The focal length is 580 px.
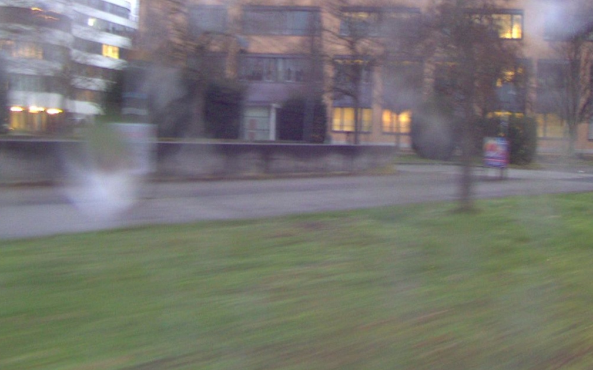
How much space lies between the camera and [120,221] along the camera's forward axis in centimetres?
765

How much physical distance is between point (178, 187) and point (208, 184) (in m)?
0.83

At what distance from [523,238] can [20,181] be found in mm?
8863

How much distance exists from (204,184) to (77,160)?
2.59 m

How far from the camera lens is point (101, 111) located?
18401 mm

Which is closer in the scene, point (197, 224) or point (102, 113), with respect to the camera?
point (197, 224)

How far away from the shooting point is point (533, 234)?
795 centimetres

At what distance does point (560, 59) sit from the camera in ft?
114

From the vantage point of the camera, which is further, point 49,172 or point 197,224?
point 49,172

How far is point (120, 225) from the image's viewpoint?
23.3ft

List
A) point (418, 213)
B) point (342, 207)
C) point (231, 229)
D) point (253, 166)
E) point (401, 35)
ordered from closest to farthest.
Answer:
point (231, 229), point (418, 213), point (342, 207), point (253, 166), point (401, 35)

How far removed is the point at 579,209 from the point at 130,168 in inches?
314

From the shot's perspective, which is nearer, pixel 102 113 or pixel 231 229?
pixel 231 229

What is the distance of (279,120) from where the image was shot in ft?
74.4

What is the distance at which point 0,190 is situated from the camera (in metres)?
10.1

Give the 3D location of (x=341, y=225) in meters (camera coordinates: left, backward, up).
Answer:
(-0.61, -8.06, -0.53)

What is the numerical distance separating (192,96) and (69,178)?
391 inches

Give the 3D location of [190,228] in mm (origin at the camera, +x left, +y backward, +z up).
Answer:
(1304, -7204, -512)

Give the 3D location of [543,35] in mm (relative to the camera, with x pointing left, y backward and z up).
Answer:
(-17985, -41866, 10483)

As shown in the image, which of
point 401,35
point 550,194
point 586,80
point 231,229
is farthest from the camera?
point 586,80

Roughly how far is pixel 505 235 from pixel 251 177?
745 centimetres

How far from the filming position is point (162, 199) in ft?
32.4

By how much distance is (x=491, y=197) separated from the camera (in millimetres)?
11934
